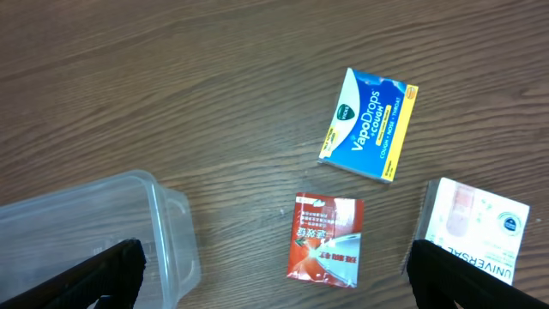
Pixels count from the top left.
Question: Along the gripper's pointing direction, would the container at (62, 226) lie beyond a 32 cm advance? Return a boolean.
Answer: false

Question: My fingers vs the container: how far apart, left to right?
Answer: 26.8 cm to the left

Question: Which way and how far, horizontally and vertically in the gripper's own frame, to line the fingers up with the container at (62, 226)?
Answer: 26.8 cm to the left, 15.8 cm down

